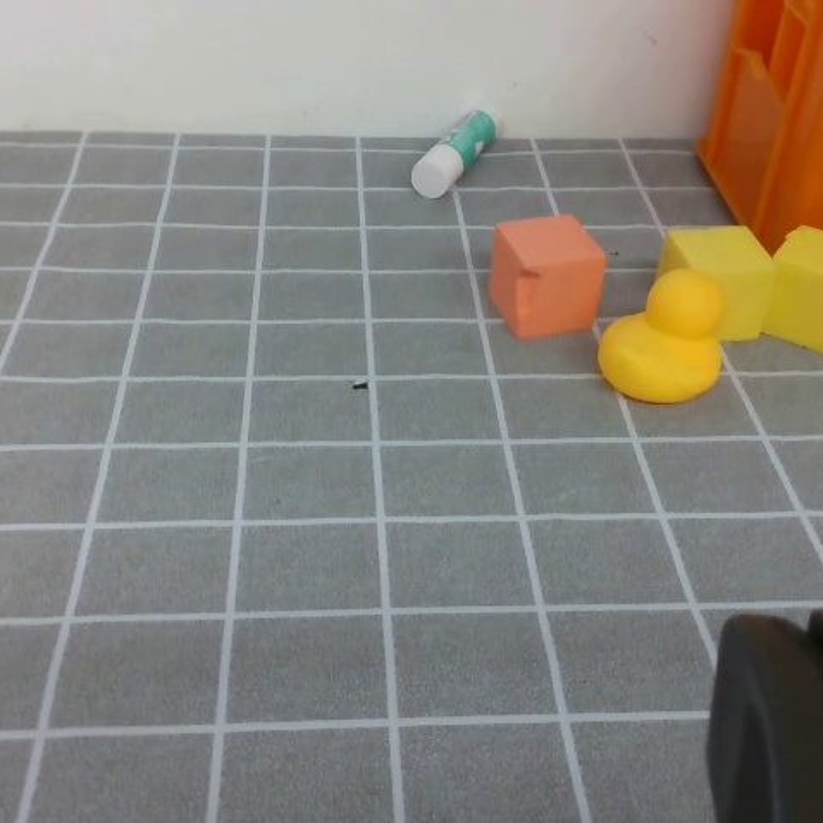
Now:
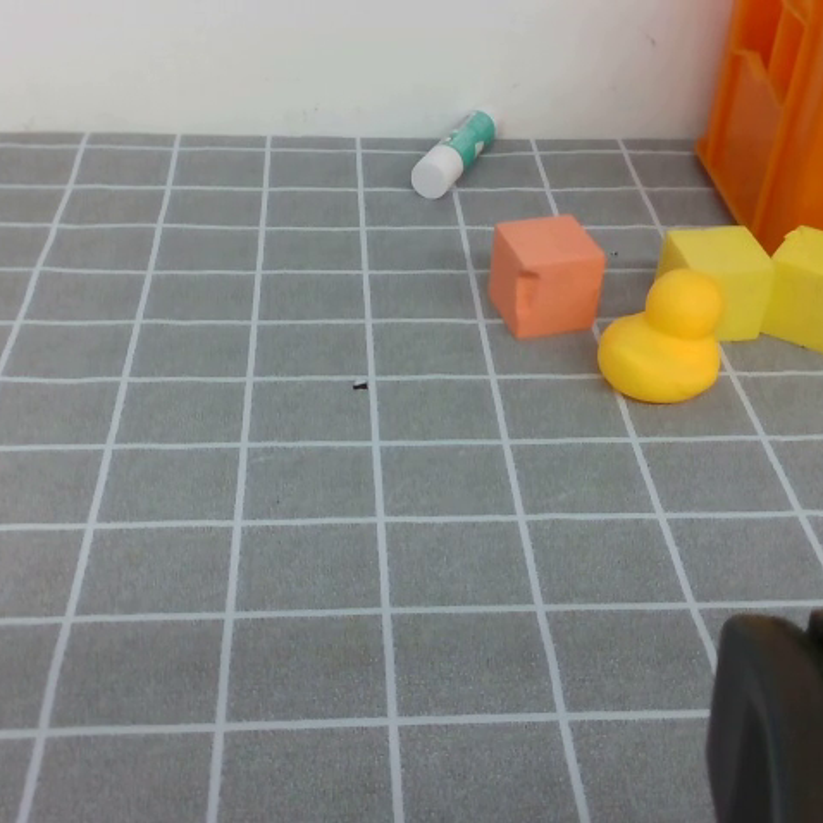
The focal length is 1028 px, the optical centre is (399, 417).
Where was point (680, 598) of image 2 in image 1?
[682, 598]
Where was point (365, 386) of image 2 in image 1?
[365, 386]
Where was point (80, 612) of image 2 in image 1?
[79, 612]
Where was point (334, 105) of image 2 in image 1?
[334, 104]
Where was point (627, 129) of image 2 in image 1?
[627, 129]
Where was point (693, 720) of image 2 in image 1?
[694, 721]
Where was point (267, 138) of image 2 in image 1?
[267, 137]
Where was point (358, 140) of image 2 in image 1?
[358, 139]
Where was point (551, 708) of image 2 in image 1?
[552, 709]
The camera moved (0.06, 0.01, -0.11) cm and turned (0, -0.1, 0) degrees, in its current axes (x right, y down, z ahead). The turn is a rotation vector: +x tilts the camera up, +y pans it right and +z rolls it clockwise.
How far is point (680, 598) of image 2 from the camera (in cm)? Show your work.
Match in image 1: (682, 598)
Lens distortion: small
Corrected for the turn = (682, 598) rotated by (0, 0.1, 0) degrees = (684, 598)
Disparity in x = 684 - 680 = 4 px, too small to triangulate
Depth ~ 33.2 cm
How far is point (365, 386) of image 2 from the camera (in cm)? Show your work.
Match in image 1: (365, 386)
Lens distortion: small
Corrected for the turn = (365, 386) rotated by (0, 0.1, 0) degrees = (367, 386)
Disparity in x = 367 - 365 = 2 px, too small to triangulate
Depth ~ 41.3 cm
